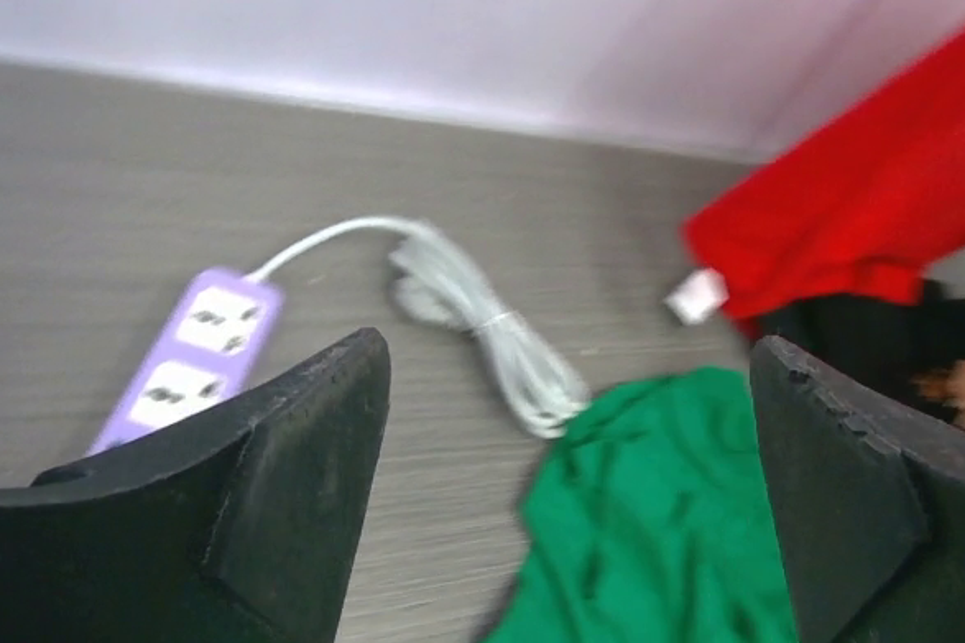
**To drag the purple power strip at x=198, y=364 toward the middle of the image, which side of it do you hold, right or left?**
Right

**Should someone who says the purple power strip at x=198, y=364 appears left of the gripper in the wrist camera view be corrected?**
No

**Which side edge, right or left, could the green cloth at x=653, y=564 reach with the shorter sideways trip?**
Right

